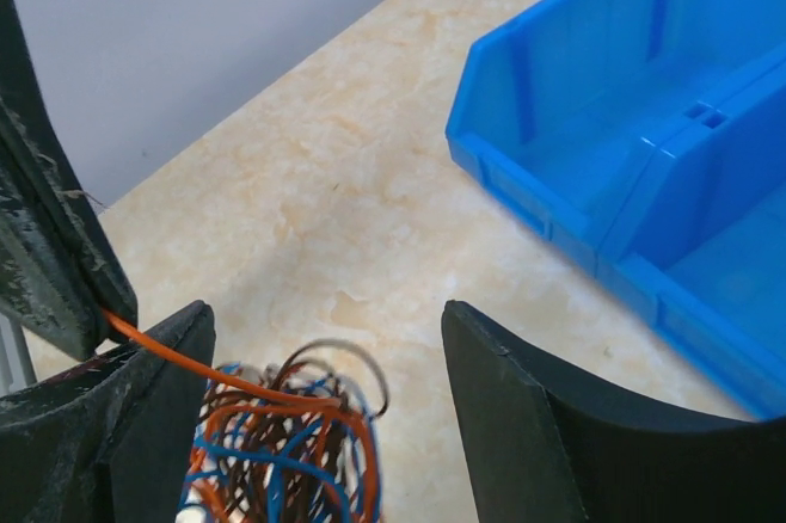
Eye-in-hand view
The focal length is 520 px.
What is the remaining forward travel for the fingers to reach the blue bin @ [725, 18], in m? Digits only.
0.29
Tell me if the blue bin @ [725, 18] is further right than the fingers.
yes
